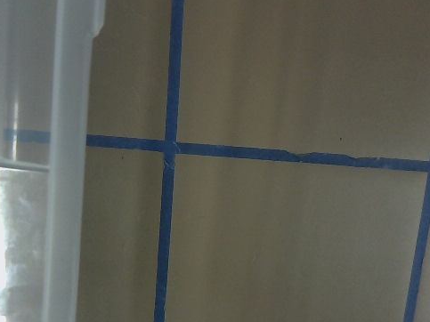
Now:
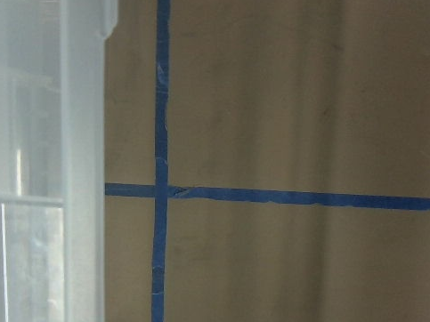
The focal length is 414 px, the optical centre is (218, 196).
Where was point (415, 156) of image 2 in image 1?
[122, 99]
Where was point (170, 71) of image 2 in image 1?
out of view
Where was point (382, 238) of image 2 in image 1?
[98, 175]
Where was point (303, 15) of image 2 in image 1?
out of view
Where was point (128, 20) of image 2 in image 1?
out of view
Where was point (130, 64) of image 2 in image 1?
out of view
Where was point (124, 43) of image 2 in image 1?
out of view
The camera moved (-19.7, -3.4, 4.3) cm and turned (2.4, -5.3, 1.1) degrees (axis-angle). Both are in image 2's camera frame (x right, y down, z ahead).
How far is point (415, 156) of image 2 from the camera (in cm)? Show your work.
In image 1: (122, 99)
Lens distortion: small
With the camera's turn undone = (122, 99) rotated by (-2.4, 5.3, -1.1) degrees = (161, 120)
Shift in x = 161 - 415 = -254 px
Pixels from centre = 161 - 218 = -57 px
Depth = (focal length * move right - pixels from centre * move ahead) / shift = (414 * (-19.7) - (-57) * 4.3) / (-254) = (-8155.8 - (-245.1)) / (-254) = -7910.7 / (-254) = 31.1 cm
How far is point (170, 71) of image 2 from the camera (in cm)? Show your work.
In image 1: out of view, so can't triangulate
Depth: about 30.7 cm
